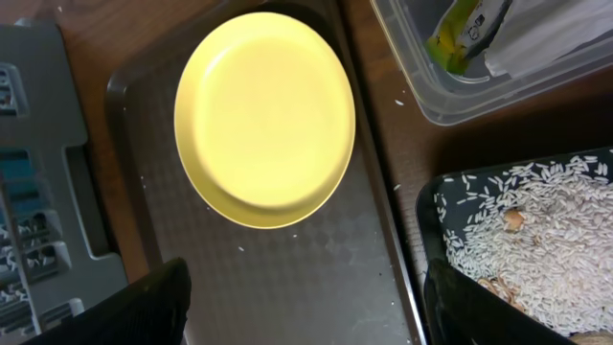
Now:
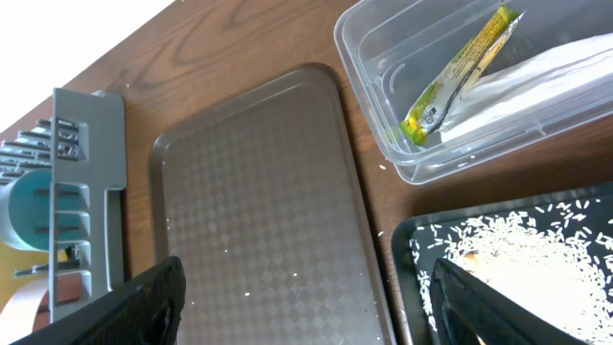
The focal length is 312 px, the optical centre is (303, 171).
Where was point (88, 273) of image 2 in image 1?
[62, 244]
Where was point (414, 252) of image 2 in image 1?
[439, 209]
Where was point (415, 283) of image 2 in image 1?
[440, 245]
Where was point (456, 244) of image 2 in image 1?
[494, 199]
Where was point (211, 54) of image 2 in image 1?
out of view
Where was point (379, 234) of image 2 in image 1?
[396, 187]
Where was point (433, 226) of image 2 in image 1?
[465, 177]
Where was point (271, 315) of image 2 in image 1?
[273, 280]
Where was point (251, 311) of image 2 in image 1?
[250, 276]
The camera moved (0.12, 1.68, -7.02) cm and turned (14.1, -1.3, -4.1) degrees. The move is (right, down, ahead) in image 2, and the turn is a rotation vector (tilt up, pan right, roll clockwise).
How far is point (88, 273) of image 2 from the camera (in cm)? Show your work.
In image 1: (62, 244)
Lens distortion: small
With the camera's turn undone = (62, 244) rotated by (-14.1, 1.3, 4.1) degrees = (45, 310)
Disparity in x = 45 - 88 = -43 px
Pixels from centre = 45 - 303 = -258 px
Depth = (focal length * move right - pixels from centre * move ahead) / disparity = (312 * 0.12 - (-258) * (-7.02)) / (-43) = (37.44 - 1811.16) / (-43) = -1773.72 / (-43) = 41.2 cm
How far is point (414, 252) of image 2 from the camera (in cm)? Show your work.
In image 1: (439, 209)
Lens distortion: small
With the camera's turn undone = (439, 209) rotated by (-14.1, 1.3, 4.1) degrees = (451, 303)
Disparity in y = 303 - 252 = 51 px
Pixels from centre = 303 - 171 = 132 px
Depth = (focal length * move down - pixels from centre * move ahead) / disparity = (312 * 1.68 - 132 * (-7.02)) / 51 = (524.16 - (-926.64)) / 51 = 1450.8 / 51 = 28.4 cm
